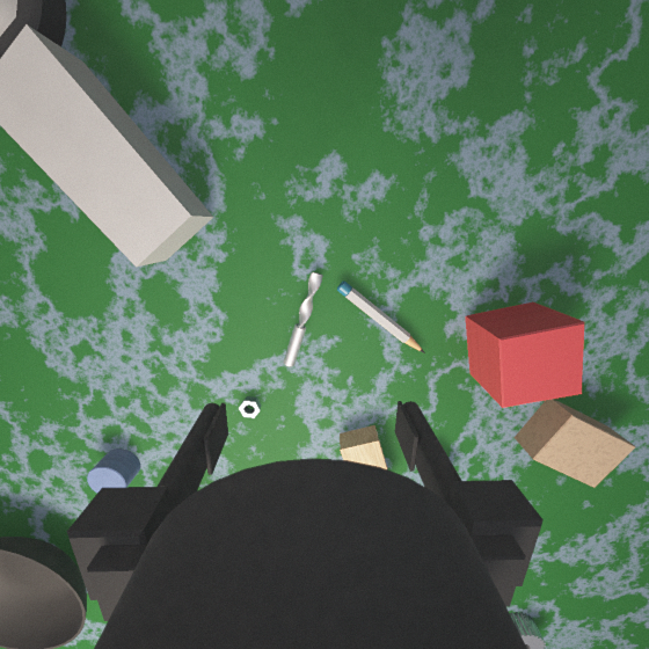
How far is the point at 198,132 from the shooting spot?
210 millimetres

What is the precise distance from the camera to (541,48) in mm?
192

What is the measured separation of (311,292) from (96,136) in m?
0.161

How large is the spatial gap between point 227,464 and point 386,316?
0.214 meters

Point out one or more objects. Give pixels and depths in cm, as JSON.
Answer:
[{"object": "box", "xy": [573, 443], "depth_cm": 25.2}, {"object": "nut", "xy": [247, 410], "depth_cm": 27.5}, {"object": "pencil", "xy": [377, 314], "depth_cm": 24.0}, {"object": "cube", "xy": [525, 354], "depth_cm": 20.0}, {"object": "cylinder", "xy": [114, 469], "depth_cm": 27.4}, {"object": "block", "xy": [362, 446], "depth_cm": 26.5}]

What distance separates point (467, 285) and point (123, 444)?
34.8cm

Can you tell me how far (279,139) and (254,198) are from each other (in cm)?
4.3

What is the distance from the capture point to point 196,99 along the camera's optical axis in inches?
8.02

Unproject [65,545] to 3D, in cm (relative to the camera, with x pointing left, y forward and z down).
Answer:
(29.2, 34.0, 24.9)

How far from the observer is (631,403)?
0.894ft

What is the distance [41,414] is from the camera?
285 mm

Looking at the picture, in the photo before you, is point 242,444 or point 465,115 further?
point 242,444

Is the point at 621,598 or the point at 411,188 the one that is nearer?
the point at 411,188

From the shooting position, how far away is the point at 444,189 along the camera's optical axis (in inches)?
8.62

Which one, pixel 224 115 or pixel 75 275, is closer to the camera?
pixel 224 115

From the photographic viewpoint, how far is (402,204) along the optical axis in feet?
0.730

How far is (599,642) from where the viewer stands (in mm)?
381

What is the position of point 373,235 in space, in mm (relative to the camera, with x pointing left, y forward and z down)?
(-38, 230, -68)
